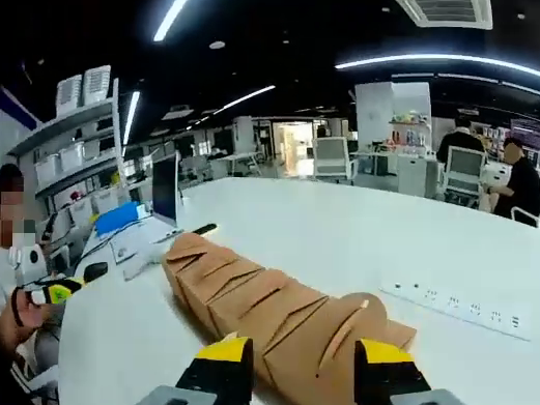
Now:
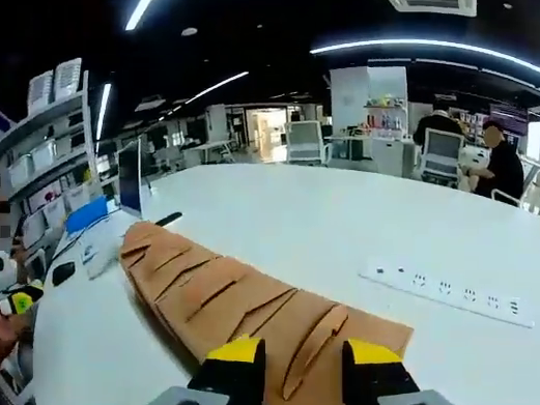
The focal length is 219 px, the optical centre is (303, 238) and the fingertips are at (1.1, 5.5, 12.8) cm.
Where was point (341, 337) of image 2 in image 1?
[354, 336]
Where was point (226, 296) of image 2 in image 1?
[271, 300]
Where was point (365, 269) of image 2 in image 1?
[384, 284]
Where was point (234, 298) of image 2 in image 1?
[279, 302]
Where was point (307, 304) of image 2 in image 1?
[336, 308]
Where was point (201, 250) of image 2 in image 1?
[245, 261]
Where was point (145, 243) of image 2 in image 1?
[193, 252]
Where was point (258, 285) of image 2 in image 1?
[298, 292]
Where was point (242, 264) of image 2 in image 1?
[283, 275]
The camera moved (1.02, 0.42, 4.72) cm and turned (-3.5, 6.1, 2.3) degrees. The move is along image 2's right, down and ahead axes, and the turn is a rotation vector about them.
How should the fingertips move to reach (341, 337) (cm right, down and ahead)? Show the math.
In image 1: (354, 336)
Lens distortion: too large to triangulate
Depth by eye ~ 12.0 cm
Right of the camera ~ 2.3 cm
Down from the camera ~ 5.9 cm
Offset = (right, down, depth) - fingertips = (2.3, 5.9, 12.0) - (1.1, 5.5, 12.8) = (1.2, 0.4, -0.8) cm
Between the fingers? yes
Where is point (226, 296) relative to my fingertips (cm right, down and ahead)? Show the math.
In image 1: (271, 300)
Lens distortion: too large to triangulate
Depth by eye ~ 16.3 cm
Right of the camera ~ -6.1 cm
Down from the camera ~ 4.6 cm
Offset = (right, down, depth) - fingertips = (-6.1, 4.6, 16.3) - (1.1, 5.5, 12.8) = (-7.2, -0.9, 3.5) cm
Between the fingers? no
